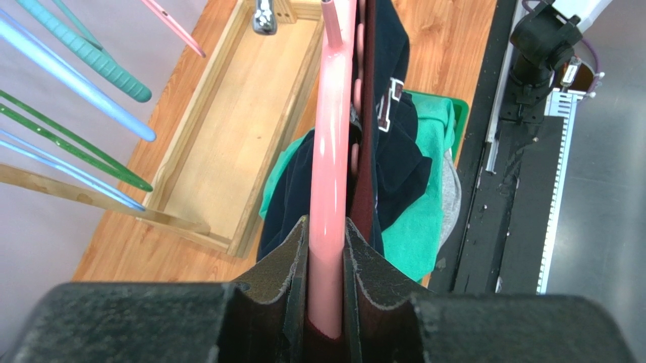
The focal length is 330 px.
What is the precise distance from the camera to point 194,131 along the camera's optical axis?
721mm

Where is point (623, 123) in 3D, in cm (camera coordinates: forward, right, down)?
(54.4, 49.6, -10.3)

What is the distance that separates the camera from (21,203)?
0.584 metres

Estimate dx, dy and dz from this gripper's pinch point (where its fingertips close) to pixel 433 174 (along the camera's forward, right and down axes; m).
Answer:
(0.284, 0.141, -0.032)

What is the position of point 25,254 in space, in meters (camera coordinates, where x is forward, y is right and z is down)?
(0.609, -0.567, 0.132)

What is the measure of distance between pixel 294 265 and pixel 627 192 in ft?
2.103

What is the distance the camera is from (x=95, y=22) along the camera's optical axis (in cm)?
62.2

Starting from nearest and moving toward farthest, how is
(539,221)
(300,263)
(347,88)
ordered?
(300,263), (347,88), (539,221)

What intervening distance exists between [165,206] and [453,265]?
1.910 ft

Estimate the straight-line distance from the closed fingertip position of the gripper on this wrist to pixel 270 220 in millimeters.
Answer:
308

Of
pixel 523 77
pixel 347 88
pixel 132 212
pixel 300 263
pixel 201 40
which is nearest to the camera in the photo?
pixel 300 263

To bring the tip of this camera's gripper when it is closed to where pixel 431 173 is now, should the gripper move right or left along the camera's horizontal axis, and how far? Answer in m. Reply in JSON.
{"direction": "right", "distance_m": 0.139}

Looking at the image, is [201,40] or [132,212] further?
[201,40]

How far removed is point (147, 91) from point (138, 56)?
0.553 m

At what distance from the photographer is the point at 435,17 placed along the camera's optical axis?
69.4 cm

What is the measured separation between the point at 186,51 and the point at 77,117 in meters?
0.314

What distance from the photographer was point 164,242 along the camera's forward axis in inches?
26.64

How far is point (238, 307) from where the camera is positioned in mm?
38

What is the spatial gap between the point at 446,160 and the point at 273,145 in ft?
1.060

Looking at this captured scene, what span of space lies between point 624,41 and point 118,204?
88.3 cm

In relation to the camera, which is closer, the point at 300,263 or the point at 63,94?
the point at 300,263

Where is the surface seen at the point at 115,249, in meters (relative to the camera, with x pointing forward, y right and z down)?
(0.699, -0.456, 0.139)

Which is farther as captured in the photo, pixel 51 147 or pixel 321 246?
pixel 51 147

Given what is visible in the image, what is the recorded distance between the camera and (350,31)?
0.121 metres

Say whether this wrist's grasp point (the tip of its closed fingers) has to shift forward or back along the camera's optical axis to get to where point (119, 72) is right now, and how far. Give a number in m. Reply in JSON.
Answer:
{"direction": "forward", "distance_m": 0.113}

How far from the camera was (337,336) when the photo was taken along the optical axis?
98 millimetres

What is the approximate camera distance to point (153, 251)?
67.7 centimetres
